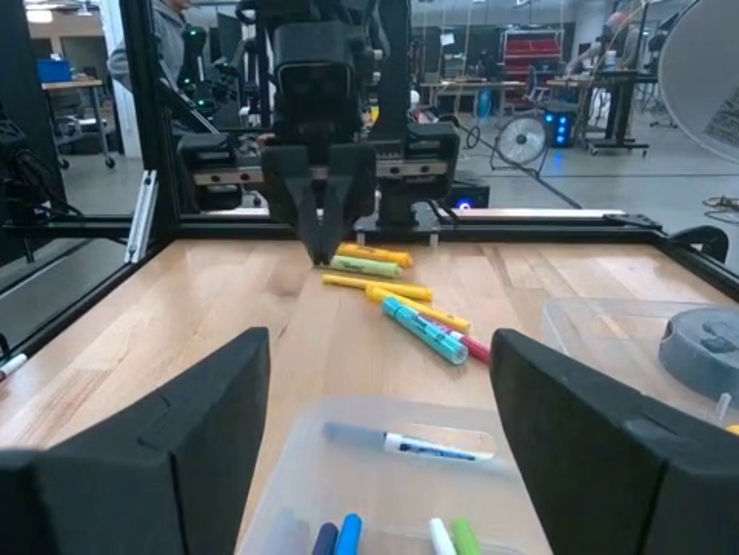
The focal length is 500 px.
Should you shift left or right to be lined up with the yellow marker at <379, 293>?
right
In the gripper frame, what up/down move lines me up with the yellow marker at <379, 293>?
down 159 millimeters
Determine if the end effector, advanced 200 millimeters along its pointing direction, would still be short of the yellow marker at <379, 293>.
yes
